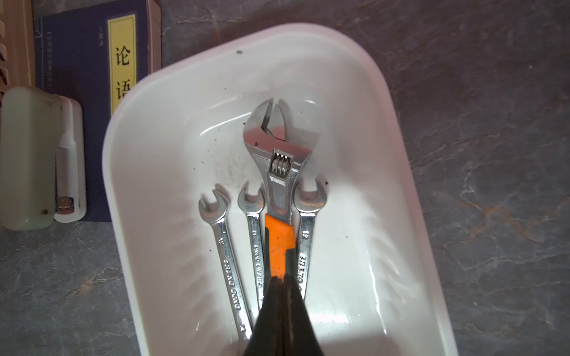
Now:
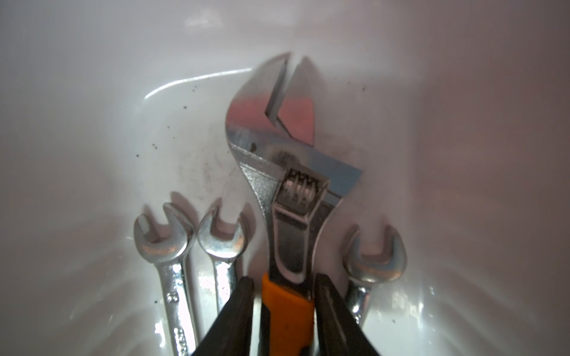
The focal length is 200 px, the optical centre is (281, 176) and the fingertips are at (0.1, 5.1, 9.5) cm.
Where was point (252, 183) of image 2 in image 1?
[258, 163]
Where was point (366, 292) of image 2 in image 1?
[313, 220]
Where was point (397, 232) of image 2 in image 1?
[329, 182]
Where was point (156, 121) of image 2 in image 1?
[202, 149]
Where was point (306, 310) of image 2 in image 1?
[288, 229]
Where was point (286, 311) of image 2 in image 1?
[277, 228]
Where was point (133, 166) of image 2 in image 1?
[192, 174]
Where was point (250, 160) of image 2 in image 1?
[255, 151]
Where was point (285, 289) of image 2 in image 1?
[277, 219]
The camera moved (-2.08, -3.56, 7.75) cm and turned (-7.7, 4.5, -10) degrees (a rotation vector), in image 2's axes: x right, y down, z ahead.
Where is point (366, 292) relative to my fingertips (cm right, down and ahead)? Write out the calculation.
Match in image 1: (313, 220)
Lens distortion: small
With the camera's turn undone = (313, 220) rotated by (7.7, -4.5, 10) degrees = (291, 196)
Parallax in y = 196 - 292 = -96 px
Pixels from centre = 196 - 176 = 20 px
Depth = (focal length × move down - pixels from centre × move ahead) / parallax = (200 × (-3.56) - 20 × 7.75) / (-96) = (-712 - 155) / (-96) = -867 / (-96) = 9.0 cm
Right of the camera ≈ 3.8 cm
Down from the camera ≈ 4.9 cm
Offset = (right, down, depth) - fingertips = (3.8, 4.9, 9.0) - (0.1, 5.1, 9.5) = (3.7, -0.2, -0.5) cm
If I closed now, would that point be between the fingertips? maybe
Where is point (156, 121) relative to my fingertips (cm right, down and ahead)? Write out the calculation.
Match in image 1: (202, 149)
Lens distortion: small
With the camera's turn undone = (202, 149) rotated by (7.7, -4.5, 10) degrees = (189, 104)
Parallax in x = 189 - 156 = 33 px
Pixels from centre = 189 - 281 = -92 px
Depth = (focal length × move right - pixels from centre × move ahead) / parallax = (200 × (-2.08) - (-92) × 7.75) / 33 = (-416 - (-713)) / 33 = 297 / 33 = 9.0 cm
Right of the camera ≈ -5.6 cm
Down from the camera ≈ -2.3 cm
Offset = (right, down, depth) - fingertips = (-5.6, -2.3, 9.0) - (0.1, 5.1, 9.5) = (-5.7, -7.4, -0.5) cm
If I closed now, would that point be between the fingertips? no
